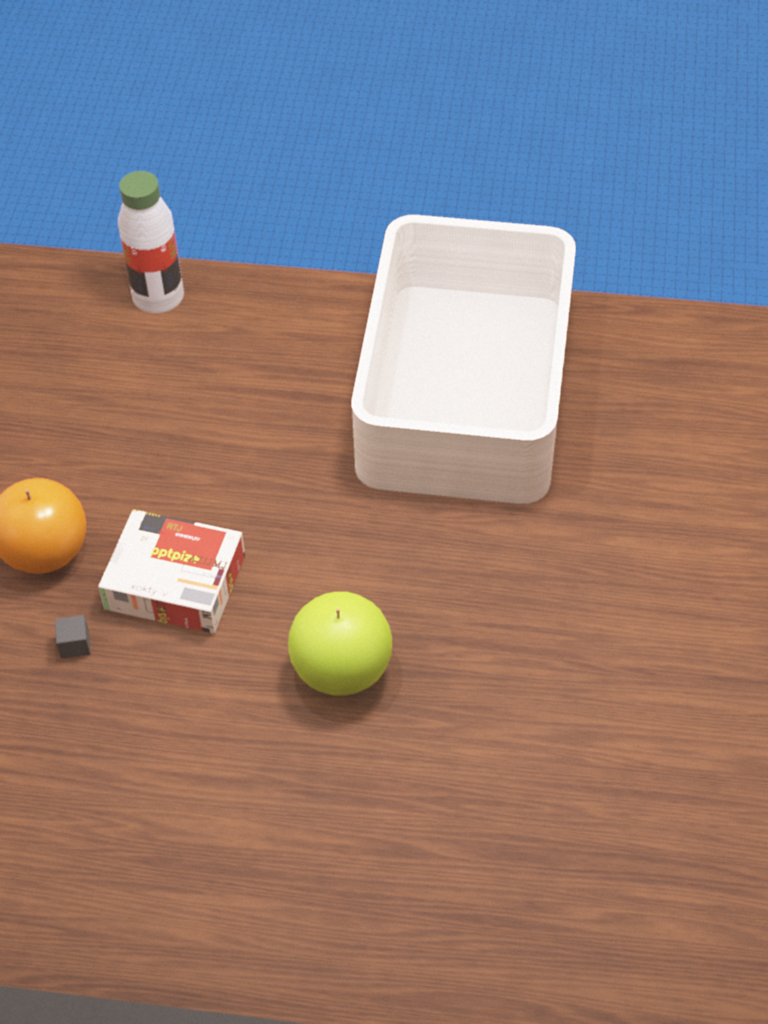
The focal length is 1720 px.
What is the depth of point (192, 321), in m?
1.41
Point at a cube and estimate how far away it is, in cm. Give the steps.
Pixel: (72, 636)
Endpoints: (69, 617), (75, 656)
Size in pixels = sqrt((75 - 69)**2 + (656 - 617)**2) = 39 px
Physical size ~ 2.8 cm
Depth = focal length * physical size / size in pixels = 1720 * 2.8 / 39 = 123.5 cm
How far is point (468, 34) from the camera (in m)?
3.06
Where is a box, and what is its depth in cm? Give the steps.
Pixel: (172, 571)
Endpoints: (111, 557), (233, 584)
Size in pixels = sqrt((233 - 111)**2 + (584 - 557)**2) = 125 px
Physical size ~ 8.9 cm
Depth = focal length * physical size / size in pixels = 1720 * 8.9 / 125 = 122.5 cm
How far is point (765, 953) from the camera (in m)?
1.08
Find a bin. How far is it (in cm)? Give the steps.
Pixel: (464, 359)
Endpoints: (363, 347), (562, 368)
Size in pixels = sqrt((562 - 363)**2 + (368 - 347)**2) = 200 px
Physical size ~ 15.0 cm
Depth = focal length * physical size / size in pixels = 1720 * 15.0 / 200 = 129.0 cm
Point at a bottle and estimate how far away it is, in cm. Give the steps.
Pixel: (149, 244)
Endpoints: (122, 246), (174, 237)
Size in pixels = sqrt((174 - 122)**2 + (246 - 237)**2) = 53 px
Physical size ~ 4.2 cm
Depth = focal length * physical size / size in pixels = 1720 * 4.2 / 53 = 136.3 cm
